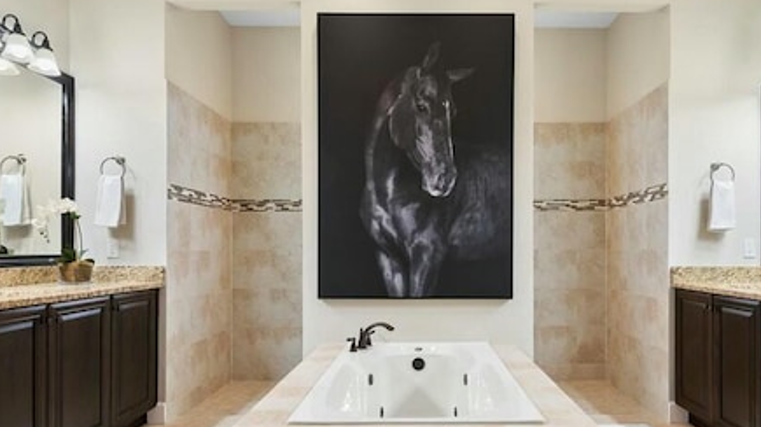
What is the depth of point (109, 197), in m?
3.551
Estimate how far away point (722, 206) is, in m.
3.600
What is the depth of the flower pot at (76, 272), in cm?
337.5
